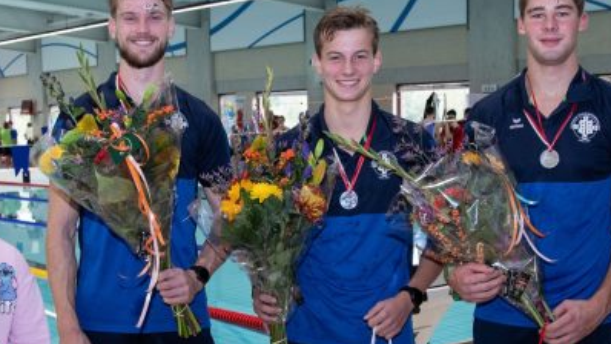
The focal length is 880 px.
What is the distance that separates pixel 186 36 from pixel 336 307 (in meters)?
23.4

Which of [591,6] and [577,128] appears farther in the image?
[591,6]

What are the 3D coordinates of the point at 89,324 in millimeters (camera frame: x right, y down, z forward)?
(-632, 448, 2571)

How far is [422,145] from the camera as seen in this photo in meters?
2.60

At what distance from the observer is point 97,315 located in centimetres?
256

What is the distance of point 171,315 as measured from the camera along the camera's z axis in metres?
2.61

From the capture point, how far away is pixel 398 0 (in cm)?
1996

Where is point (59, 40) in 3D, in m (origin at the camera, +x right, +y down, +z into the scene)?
(-8.25, -4.39, 29.74)

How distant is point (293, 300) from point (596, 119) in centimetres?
101

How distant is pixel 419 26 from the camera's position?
19525mm

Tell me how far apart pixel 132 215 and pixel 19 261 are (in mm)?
318

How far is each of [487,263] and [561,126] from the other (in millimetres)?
452

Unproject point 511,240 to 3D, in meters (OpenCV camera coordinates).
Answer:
(0.56, 0.19, 2.39)

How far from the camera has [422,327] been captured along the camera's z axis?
423cm

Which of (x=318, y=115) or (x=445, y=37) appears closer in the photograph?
(x=318, y=115)

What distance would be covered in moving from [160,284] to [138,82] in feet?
2.00

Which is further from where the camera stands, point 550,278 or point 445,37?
point 445,37

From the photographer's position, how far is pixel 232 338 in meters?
7.13

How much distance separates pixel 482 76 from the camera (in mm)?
18115

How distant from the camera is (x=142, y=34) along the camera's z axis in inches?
102

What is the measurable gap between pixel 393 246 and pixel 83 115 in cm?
96
